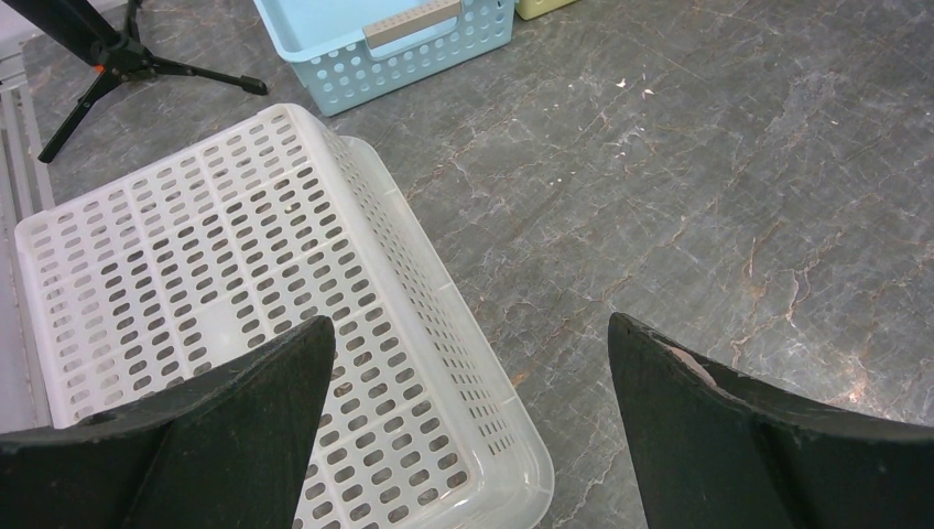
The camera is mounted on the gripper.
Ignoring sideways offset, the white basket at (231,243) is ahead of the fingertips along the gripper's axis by 11 cm.
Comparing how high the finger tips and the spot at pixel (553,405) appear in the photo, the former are higher.
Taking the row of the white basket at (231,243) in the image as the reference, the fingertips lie below it.
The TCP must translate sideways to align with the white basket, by 14 cm left.
